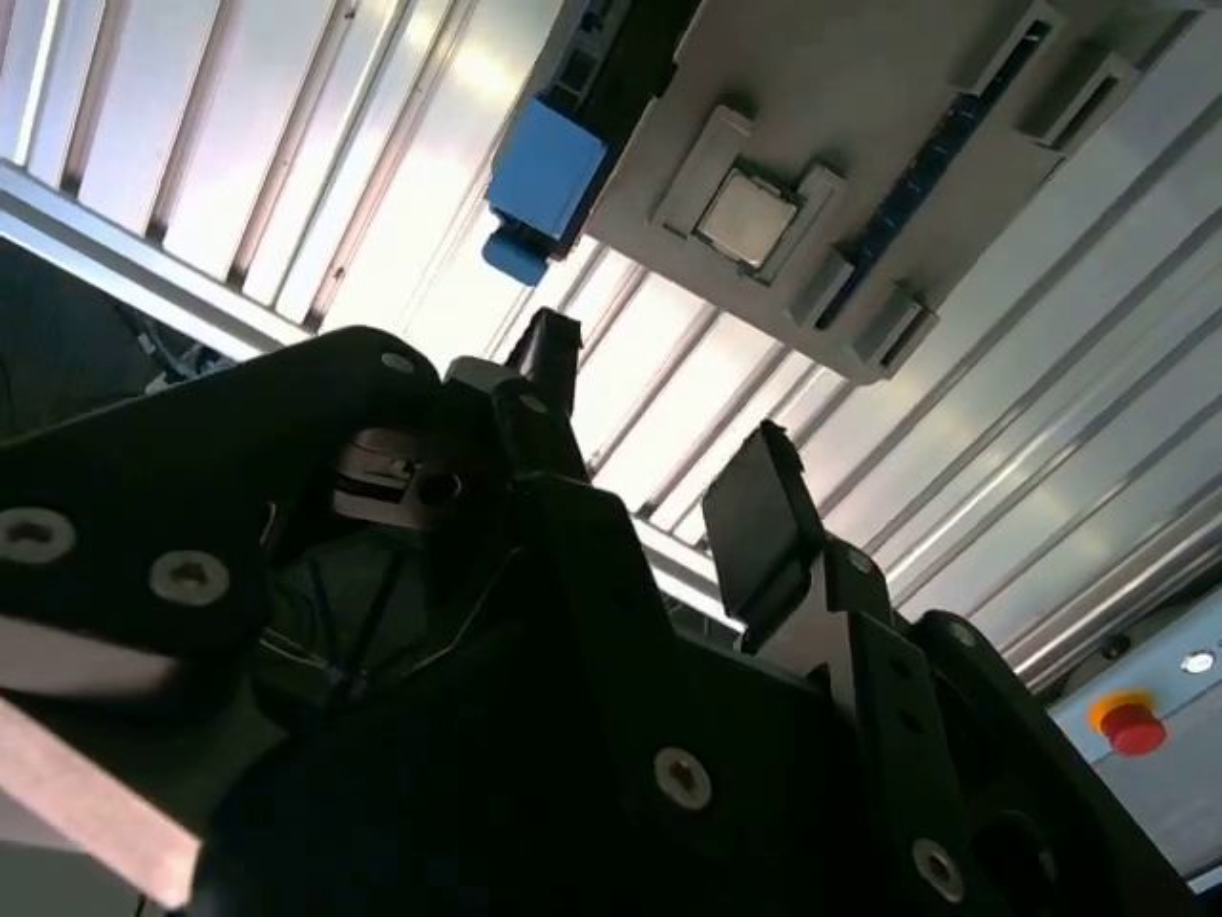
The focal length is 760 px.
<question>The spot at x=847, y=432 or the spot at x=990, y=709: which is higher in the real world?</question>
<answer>the spot at x=990, y=709</answer>
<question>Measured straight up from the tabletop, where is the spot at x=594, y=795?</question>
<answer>0.306 meters</answer>
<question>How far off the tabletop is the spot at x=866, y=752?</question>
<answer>0.293 meters</answer>
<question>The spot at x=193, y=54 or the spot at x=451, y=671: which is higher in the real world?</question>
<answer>the spot at x=451, y=671</answer>
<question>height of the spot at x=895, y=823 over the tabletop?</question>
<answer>0.302 meters</answer>
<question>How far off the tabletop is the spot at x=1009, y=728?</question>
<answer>0.274 meters</answer>
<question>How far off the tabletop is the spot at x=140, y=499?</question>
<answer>0.290 meters</answer>
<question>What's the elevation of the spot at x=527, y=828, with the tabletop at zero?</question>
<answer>0.309 meters</answer>
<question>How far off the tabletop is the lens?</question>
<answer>0.347 meters</answer>
